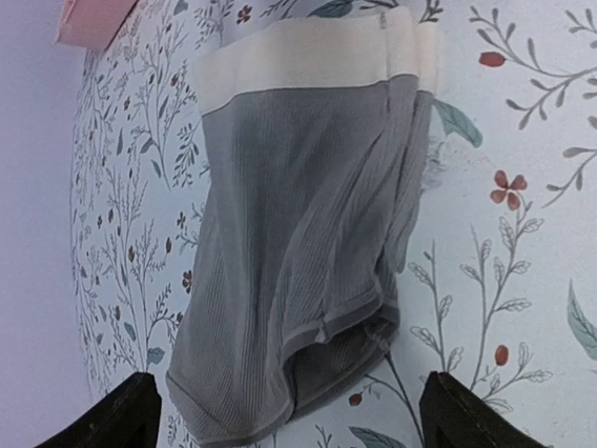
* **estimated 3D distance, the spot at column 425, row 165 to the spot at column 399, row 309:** 2.4 in
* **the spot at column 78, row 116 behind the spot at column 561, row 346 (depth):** 16.2 in
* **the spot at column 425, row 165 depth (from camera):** 5.6 in
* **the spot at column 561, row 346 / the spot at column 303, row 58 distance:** 6.3 in
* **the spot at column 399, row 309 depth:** 5.7 in
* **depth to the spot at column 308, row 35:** 5.9 in
